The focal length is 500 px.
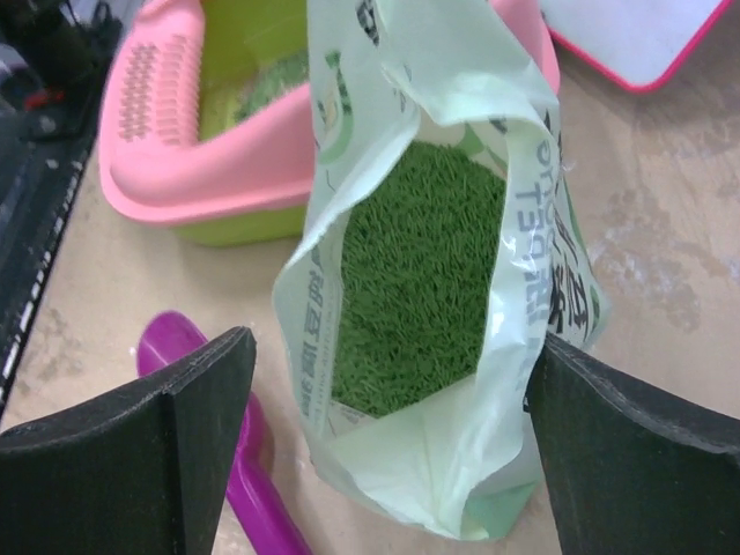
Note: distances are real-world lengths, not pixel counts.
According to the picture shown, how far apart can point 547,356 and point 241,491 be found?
23.7 cm

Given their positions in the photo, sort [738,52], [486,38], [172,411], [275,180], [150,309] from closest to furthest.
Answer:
[172,411] → [486,38] → [275,180] → [150,309] → [738,52]

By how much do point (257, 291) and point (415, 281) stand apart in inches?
7.35

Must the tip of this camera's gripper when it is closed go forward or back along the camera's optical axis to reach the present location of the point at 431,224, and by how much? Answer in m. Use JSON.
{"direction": "forward", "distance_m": 0.119}

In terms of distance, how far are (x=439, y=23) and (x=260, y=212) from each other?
0.25m

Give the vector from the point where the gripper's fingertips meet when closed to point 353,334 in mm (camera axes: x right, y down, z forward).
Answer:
(-14, 13, 118)

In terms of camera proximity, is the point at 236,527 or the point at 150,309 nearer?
the point at 236,527

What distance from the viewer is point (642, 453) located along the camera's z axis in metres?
0.08

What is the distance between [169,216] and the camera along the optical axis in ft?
1.19

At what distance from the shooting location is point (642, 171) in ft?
1.34

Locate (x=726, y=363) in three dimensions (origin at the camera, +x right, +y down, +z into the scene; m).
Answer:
(0.239, 0.058, 0.322)

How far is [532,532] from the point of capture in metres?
0.29

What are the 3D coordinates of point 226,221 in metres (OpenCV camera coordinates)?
(-0.110, -0.043, 0.392)

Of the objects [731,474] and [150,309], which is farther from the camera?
[150,309]

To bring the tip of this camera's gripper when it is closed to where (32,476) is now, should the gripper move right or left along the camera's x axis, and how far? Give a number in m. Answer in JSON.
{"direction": "left", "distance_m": 0.045}

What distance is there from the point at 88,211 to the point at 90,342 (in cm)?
14.6

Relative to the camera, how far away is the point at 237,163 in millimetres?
341

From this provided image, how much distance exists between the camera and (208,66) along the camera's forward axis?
0.53 metres

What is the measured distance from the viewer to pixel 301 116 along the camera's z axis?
1.044 feet

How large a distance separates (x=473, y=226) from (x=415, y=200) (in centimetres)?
3.4

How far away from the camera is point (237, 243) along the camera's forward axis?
43.4 centimetres

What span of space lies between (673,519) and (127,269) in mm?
459

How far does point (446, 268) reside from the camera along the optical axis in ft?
0.87

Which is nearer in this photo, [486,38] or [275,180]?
[486,38]

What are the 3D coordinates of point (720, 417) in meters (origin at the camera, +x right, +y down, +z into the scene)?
(0.058, 0.023, 0.079)

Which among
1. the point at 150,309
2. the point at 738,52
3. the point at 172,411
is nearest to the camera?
the point at 172,411

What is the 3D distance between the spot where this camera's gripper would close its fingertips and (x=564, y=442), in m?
0.06
